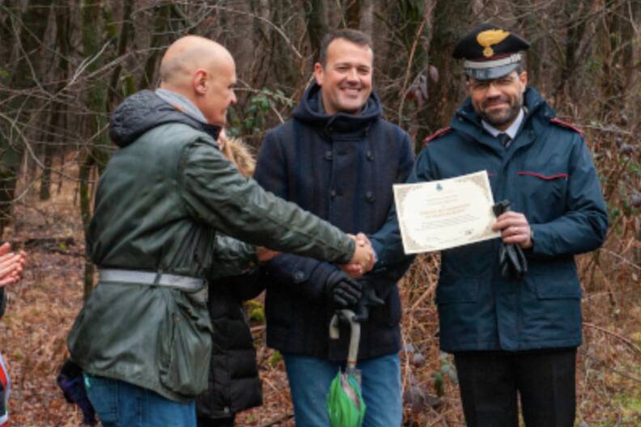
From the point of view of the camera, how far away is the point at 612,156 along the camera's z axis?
7.80 metres

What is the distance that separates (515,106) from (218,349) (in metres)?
1.66

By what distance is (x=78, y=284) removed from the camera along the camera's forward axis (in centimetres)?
1420

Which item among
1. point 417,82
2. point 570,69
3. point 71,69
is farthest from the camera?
point 570,69

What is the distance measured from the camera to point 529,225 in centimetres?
409

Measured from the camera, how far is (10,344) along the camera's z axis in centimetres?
1027

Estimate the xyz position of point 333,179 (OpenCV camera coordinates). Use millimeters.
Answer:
(59, -149, 4445)

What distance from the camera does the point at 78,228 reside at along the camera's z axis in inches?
616

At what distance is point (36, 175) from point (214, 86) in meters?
5.58

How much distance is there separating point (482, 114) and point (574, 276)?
794mm

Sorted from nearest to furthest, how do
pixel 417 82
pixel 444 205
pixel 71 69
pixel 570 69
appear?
1. pixel 444 205
2. pixel 417 82
3. pixel 71 69
4. pixel 570 69

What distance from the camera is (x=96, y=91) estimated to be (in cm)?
905

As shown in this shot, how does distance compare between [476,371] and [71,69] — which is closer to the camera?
[476,371]

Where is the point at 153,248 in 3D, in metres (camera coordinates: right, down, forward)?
(-0.59, 0.12, 3.54)

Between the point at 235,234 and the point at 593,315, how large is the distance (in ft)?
16.2

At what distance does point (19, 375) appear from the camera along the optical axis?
9219mm

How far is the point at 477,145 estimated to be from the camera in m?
4.34

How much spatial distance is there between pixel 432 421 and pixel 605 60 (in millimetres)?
5769

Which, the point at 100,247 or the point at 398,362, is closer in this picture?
the point at 100,247

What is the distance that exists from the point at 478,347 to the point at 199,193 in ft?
4.63

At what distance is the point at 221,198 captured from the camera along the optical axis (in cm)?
357

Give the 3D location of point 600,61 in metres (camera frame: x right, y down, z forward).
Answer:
(3.17, -1.72, 11.30)

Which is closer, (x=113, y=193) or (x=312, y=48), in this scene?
(x=113, y=193)
